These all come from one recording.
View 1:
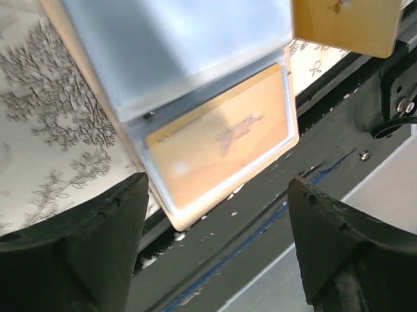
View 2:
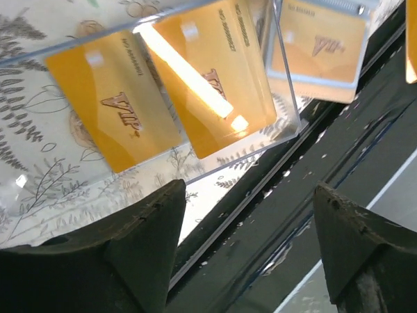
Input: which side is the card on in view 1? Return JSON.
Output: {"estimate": "right"}
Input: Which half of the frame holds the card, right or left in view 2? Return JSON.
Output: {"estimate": "left"}
